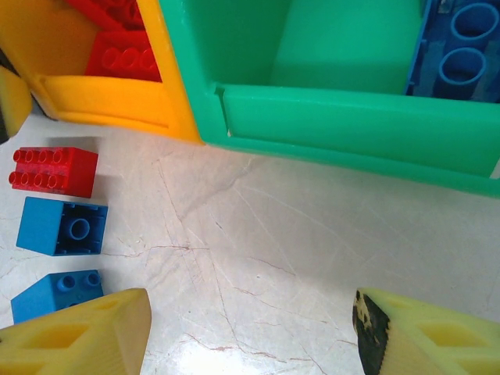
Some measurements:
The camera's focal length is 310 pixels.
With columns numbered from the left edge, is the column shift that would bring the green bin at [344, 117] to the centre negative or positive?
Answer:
negative
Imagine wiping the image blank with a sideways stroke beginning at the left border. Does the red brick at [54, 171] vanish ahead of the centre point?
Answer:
yes
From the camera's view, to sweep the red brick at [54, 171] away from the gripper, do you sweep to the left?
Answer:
yes
